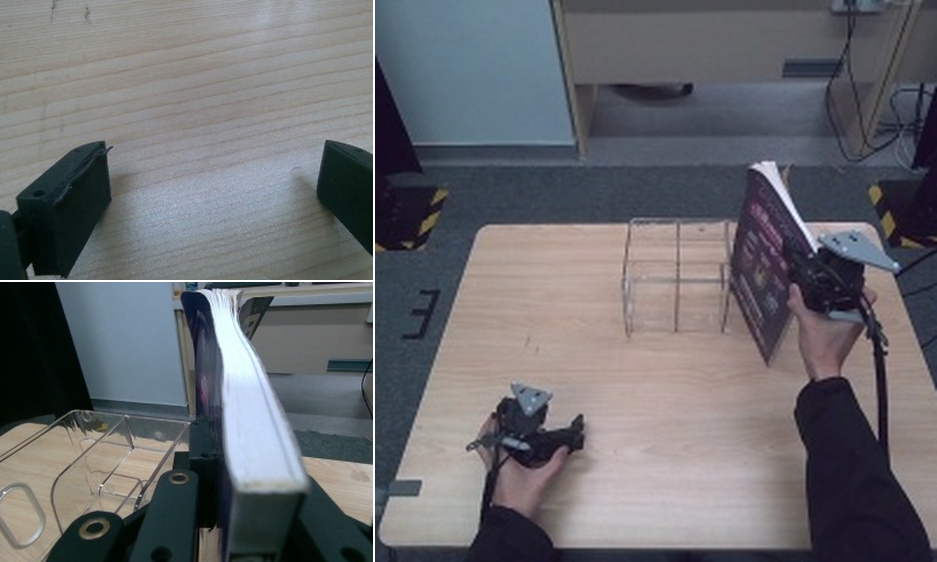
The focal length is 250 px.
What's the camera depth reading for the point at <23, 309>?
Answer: 4.3 feet
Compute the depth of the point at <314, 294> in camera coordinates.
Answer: 3.6 feet
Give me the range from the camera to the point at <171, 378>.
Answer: 5.4 feet
